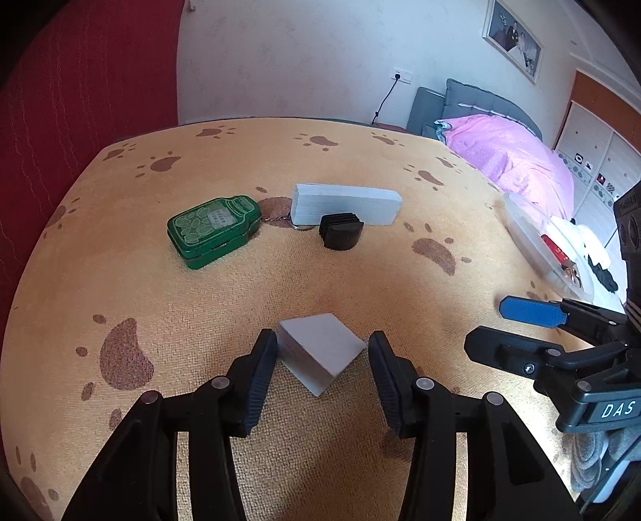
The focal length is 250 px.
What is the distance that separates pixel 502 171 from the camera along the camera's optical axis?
38.05 inches

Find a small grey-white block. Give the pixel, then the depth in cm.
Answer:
(321, 353), 10.5 cm

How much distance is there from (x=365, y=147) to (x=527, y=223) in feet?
0.88

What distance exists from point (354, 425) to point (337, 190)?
15.6cm

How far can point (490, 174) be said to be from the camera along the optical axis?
1.03 m

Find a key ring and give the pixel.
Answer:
(301, 225)

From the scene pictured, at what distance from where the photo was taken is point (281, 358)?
11.7 centimetres

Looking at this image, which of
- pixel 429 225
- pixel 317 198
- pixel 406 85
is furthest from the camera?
pixel 406 85

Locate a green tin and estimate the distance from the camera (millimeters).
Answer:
[214, 231], 146 millimeters

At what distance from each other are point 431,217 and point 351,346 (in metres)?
0.19

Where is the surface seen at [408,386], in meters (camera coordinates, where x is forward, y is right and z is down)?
(0.077, 0.031, 0.041)

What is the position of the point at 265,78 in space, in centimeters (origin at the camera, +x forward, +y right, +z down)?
(105.3, -31.4, -109.7)

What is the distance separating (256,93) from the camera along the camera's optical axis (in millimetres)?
1109

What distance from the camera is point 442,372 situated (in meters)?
0.13

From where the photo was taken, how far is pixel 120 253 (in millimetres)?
141

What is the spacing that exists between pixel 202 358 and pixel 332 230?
4.51 inches

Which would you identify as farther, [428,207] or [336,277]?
[428,207]

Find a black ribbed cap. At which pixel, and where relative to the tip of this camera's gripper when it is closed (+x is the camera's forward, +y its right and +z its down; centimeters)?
(340, 231), offset (3.7, 1.4, -6.2)

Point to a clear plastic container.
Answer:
[532, 241]

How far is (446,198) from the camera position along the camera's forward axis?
286 millimetres

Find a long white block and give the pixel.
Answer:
(344, 203)

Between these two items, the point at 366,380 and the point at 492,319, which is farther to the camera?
the point at 492,319

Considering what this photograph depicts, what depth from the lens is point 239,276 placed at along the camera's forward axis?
0.15 m
